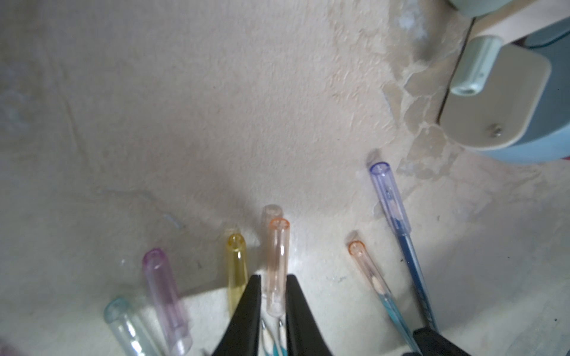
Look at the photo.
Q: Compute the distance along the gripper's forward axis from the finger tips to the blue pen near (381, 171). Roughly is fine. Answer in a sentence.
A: The forward offset of the blue pen near (381, 171) from the gripper's fingertips along the tool axis is 3 centimeters.
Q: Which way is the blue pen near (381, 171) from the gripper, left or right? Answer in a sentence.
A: To line up with the blue pen near (381, 171), the gripper must shift right.
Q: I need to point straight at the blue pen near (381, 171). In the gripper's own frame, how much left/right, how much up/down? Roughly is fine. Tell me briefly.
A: It's 6 centimeters to the right and 4 centimeters up.
